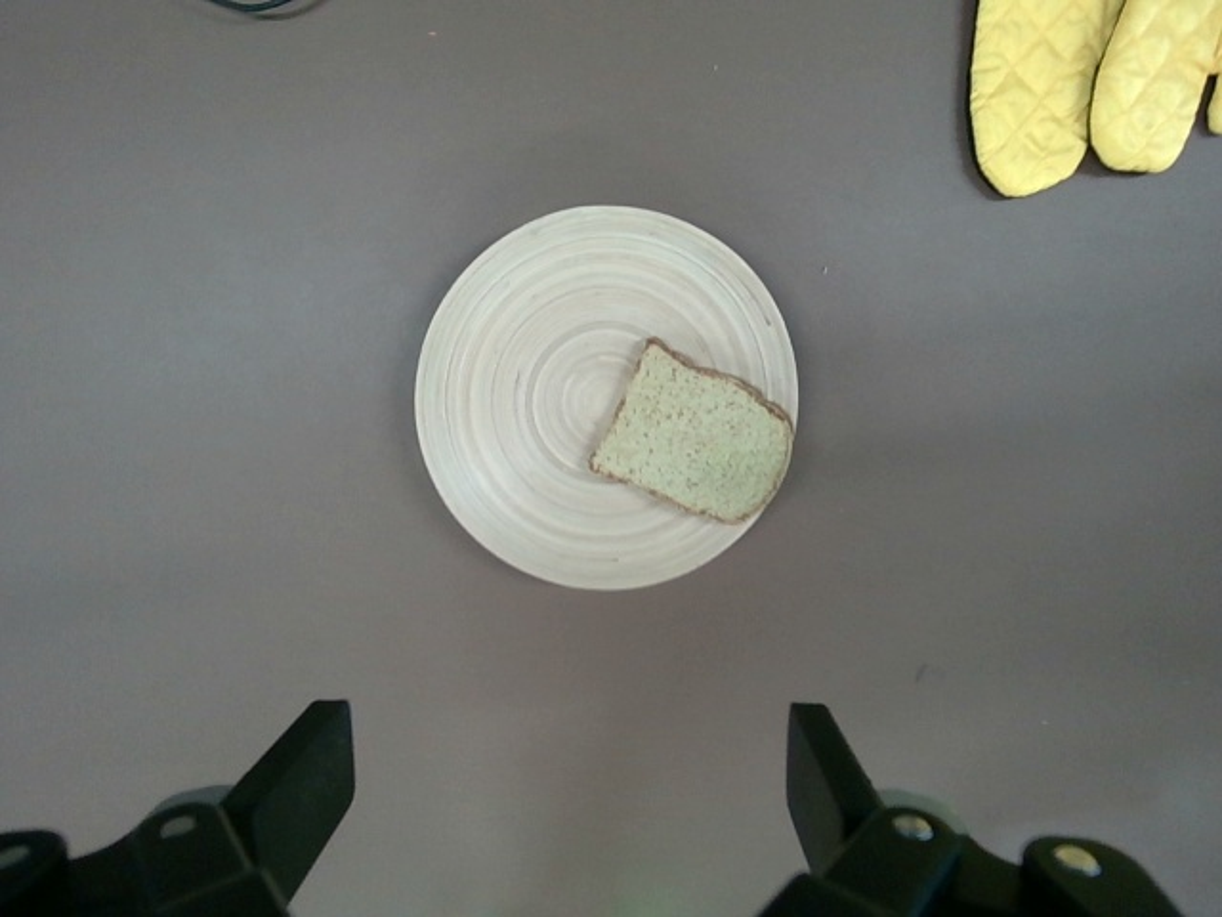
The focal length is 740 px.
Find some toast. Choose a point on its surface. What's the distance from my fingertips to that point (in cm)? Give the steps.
Where the fingertips would meet: at (570, 746), depth ≈ 16.4 cm
Toast: at (695, 434), depth ≈ 59.5 cm
Ahead = object depth - fingertip depth = 59.5 - 16.4 = 43.1 cm
Right of the fingertips ≈ 7.4 cm
Down from the fingertips ≈ -8.8 cm
Straight-line distance = √(ahead² + right² + down²) = √(43.1² + 7.4² + (-8.8)²) = 44.6 cm
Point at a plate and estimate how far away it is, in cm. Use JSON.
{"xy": [516, 423], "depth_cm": 60.9}
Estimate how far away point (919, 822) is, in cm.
10.5
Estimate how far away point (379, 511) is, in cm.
62.6
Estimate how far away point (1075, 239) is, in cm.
62.0
